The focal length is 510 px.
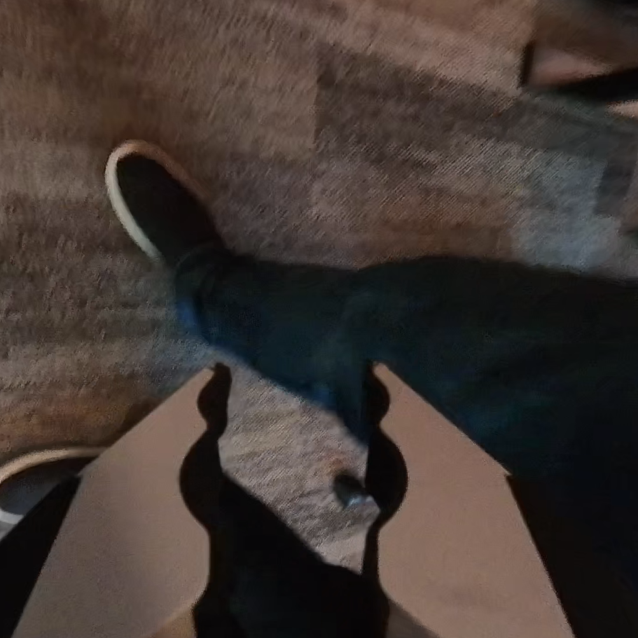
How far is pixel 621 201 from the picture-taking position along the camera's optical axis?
1.48m

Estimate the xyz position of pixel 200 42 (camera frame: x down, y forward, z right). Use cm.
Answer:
(-36.6, 79.9, -16.6)

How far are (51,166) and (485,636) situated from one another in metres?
0.78

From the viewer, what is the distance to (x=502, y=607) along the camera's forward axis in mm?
64

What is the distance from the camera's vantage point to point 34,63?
685 millimetres

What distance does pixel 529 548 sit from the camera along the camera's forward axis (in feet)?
0.24

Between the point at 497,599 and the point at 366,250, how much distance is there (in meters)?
0.97

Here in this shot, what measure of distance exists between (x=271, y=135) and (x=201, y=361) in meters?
0.37

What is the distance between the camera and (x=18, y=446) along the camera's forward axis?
28.06 inches

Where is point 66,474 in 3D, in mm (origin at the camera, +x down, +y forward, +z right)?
(239, 729, -383)

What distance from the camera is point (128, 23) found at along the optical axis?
74.1 centimetres

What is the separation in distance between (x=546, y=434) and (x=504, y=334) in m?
0.07

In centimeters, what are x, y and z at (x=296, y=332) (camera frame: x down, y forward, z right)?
(1.9, 47.7, -2.1)

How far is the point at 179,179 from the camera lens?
0.77m

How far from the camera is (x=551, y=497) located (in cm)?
23.6

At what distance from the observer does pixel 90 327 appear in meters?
0.75
